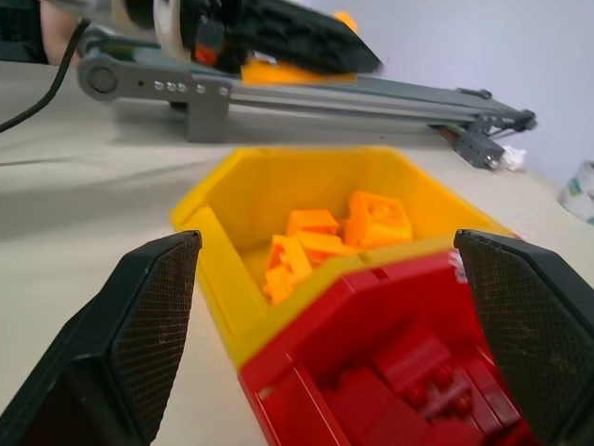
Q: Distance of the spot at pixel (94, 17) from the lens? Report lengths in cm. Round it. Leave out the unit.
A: 22
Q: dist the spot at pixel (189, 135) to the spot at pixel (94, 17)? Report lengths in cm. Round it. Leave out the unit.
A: 18
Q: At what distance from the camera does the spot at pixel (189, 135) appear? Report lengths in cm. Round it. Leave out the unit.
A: 39
